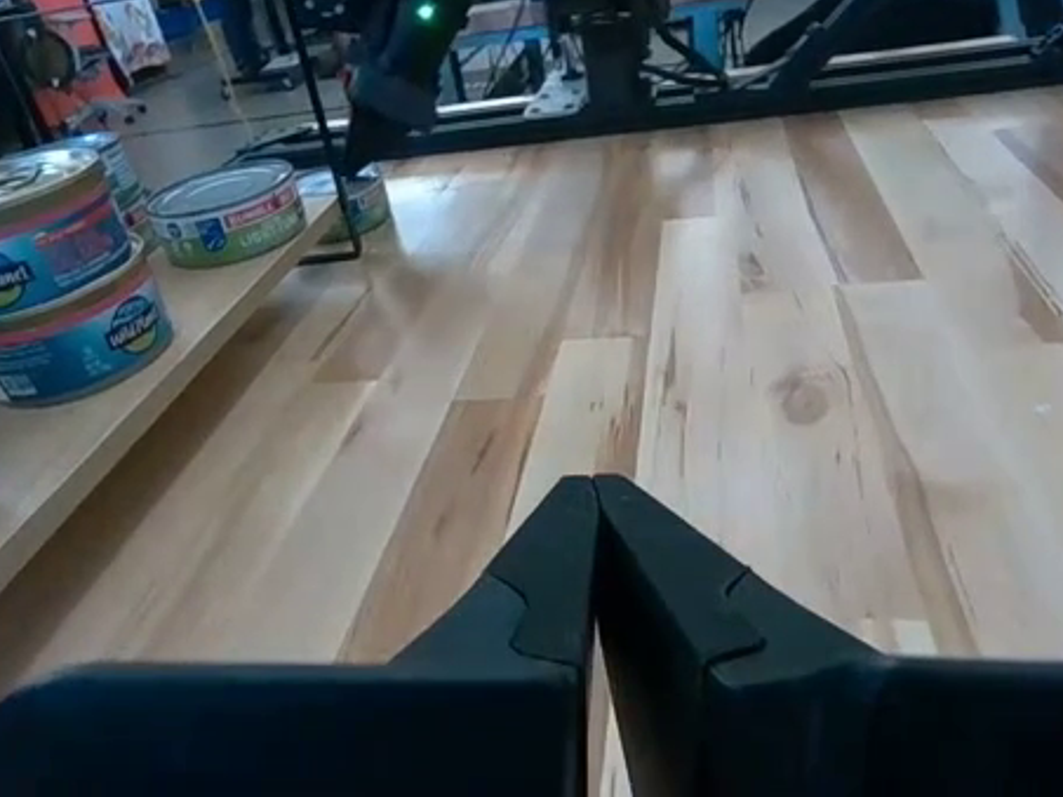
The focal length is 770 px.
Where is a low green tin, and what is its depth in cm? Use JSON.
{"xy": [226, 210], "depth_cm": 41.2}
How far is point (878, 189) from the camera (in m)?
0.47
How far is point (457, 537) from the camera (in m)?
0.28
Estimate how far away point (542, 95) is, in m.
0.71
